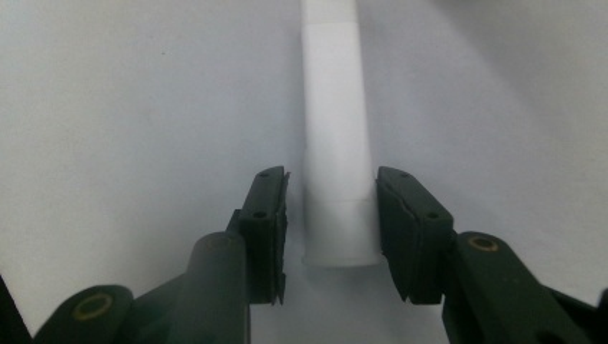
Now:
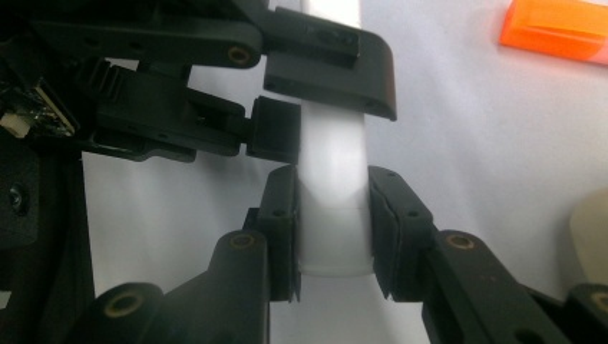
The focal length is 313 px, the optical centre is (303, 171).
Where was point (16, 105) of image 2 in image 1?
moved
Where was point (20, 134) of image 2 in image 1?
moved
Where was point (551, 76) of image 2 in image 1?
out of view
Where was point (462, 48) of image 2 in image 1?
out of view
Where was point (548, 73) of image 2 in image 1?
out of view
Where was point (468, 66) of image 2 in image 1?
out of view
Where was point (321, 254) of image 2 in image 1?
moved
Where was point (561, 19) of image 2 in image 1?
out of view
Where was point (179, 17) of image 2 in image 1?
moved
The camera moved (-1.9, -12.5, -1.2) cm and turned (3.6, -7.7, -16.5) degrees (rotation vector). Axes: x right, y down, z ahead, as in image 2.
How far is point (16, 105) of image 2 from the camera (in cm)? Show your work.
Same point in image 1: it moved, so can't triangulate
Depth ≈ 9.2 cm
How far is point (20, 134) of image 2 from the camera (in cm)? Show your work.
Same point in image 1: it moved, so can't triangulate
Depth ≈ 10.1 cm
